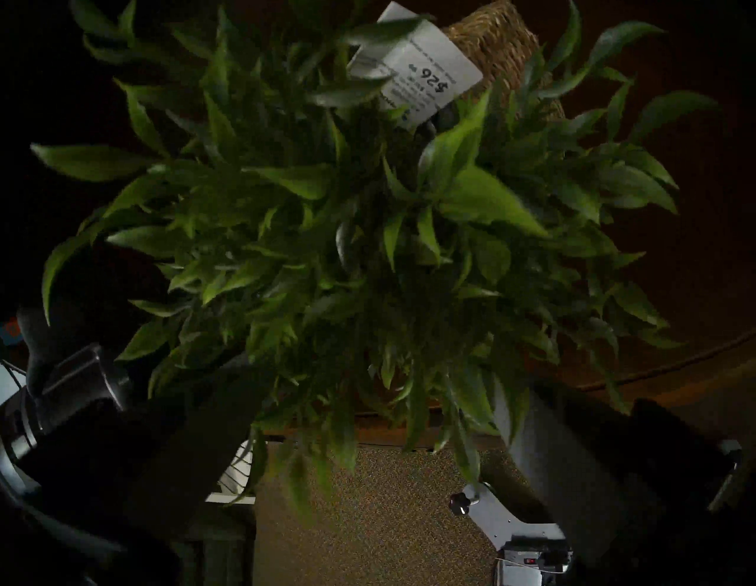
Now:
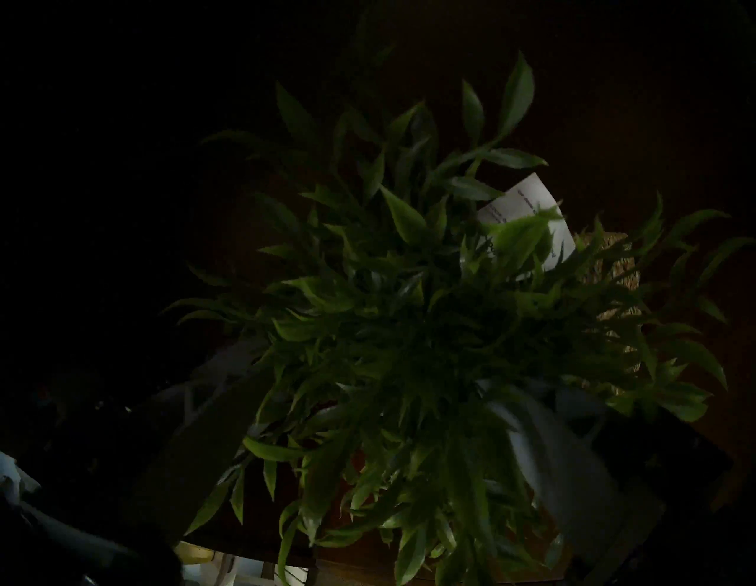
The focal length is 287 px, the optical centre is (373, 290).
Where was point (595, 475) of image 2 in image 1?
on the gripper
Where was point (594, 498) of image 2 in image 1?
on the gripper
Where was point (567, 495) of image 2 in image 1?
on the gripper
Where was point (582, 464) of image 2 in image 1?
on the gripper
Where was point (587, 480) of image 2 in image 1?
on the gripper
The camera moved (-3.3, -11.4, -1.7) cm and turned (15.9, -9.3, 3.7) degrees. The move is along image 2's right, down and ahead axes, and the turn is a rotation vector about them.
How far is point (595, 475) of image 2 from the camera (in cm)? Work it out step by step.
In image 1: it moves with the camera, so can't triangulate
Estimated depth ≈ 5.3 cm
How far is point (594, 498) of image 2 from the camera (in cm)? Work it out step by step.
In image 1: it moves with the camera, so can't triangulate
Estimated depth ≈ 5.1 cm
